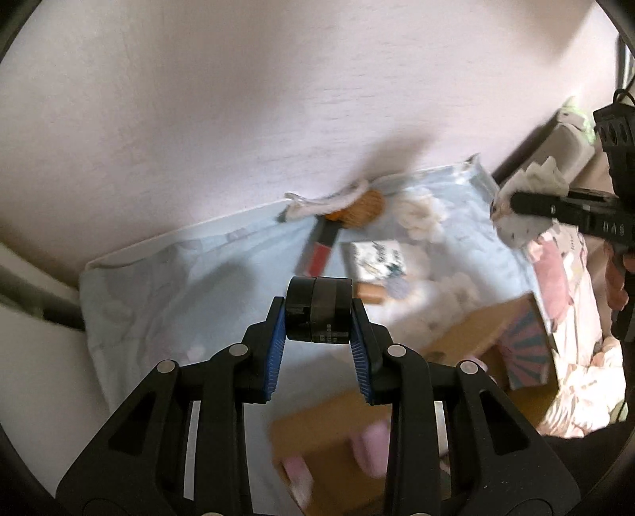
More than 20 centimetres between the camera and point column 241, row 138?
No.

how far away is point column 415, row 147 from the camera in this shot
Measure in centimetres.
About 25.7 centimetres from the camera.

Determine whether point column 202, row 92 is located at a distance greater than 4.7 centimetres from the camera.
Yes.

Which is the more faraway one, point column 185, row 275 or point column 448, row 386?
Point column 185, row 275, it's more distant.

